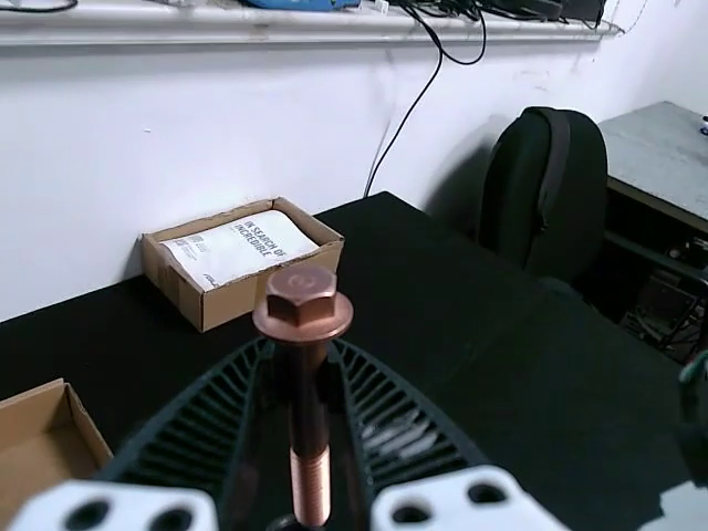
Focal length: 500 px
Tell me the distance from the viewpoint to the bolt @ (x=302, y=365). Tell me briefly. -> Approximately 0.115 meters.
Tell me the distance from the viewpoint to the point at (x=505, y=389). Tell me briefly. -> Approximately 0.526 meters.
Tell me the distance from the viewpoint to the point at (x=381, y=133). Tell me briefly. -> Approximately 0.799 meters.
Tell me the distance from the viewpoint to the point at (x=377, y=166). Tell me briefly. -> Approximately 0.836 meters.
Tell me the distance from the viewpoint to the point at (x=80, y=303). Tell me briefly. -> Approximately 0.523 meters.
